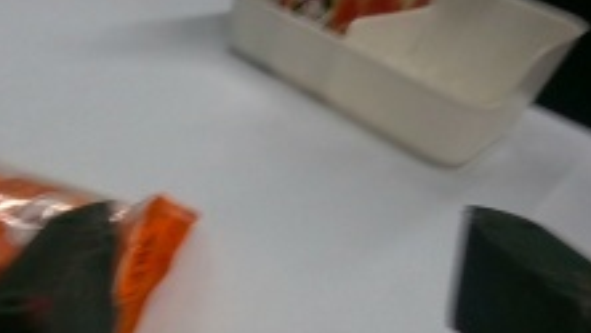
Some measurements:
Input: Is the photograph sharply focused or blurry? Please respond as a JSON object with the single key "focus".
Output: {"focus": "blurry"}
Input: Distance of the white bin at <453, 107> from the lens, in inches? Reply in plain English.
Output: Depth: 14.7 inches.
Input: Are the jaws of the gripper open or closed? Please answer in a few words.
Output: The jaws are open.
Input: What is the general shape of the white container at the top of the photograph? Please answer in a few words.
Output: Roughly rectangular, with rounded corners.
